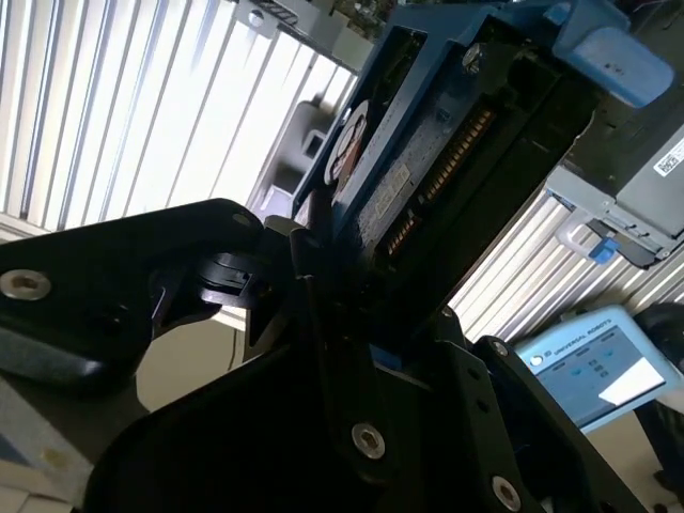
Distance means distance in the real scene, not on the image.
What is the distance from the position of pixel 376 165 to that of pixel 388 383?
6.3 cm

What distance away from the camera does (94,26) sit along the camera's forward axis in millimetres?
382

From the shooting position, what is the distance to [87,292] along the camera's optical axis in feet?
0.233

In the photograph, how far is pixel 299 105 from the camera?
0.414 metres

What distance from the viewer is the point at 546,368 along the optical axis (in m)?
0.568

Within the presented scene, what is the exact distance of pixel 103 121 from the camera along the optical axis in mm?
427

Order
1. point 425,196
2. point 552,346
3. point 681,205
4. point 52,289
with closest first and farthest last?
point 52,289, point 425,196, point 681,205, point 552,346

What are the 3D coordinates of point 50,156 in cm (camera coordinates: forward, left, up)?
(44.8, 30.9, 10.4)

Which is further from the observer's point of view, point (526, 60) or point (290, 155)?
point (290, 155)

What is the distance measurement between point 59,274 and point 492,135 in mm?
87

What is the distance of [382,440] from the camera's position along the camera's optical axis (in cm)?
6.9

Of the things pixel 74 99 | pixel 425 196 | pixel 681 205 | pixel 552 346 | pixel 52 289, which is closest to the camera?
pixel 52 289

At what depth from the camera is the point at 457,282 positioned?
0.338 ft

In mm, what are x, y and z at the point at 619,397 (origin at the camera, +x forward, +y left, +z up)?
(622, -415, -212)

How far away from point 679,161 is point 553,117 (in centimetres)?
27.6

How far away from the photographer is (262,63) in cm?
39.9

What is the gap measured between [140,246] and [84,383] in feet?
0.101

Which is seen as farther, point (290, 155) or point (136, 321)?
point (290, 155)

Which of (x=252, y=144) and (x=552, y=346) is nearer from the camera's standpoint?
(x=252, y=144)

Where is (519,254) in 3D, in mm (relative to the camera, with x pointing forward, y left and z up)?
(511, -218, -1)

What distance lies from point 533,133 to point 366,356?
57mm

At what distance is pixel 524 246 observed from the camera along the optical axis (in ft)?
1.656
